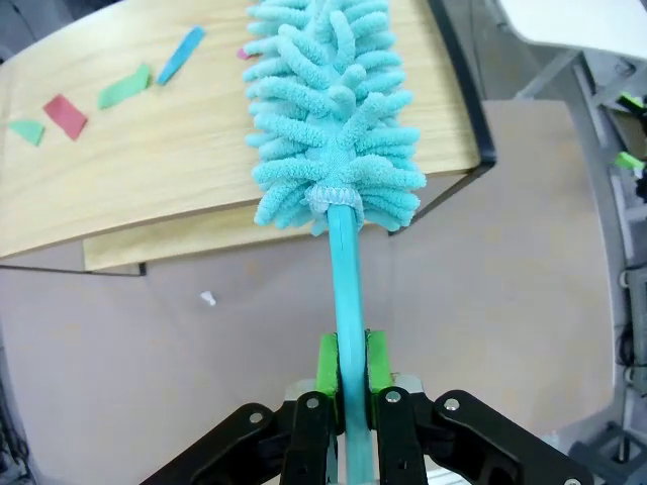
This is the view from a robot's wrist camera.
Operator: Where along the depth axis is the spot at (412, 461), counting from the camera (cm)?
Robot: I'd say 7.6 centimetres.
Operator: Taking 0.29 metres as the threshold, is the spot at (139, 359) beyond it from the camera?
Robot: Yes
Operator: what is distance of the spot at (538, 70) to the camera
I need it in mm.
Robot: Maybe 1521 millimetres.
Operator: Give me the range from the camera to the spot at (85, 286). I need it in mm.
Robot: I'd say 542 millimetres.
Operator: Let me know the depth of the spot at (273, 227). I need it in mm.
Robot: Maybe 383 millimetres.
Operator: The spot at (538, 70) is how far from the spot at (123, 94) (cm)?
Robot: ~198.2 centimetres
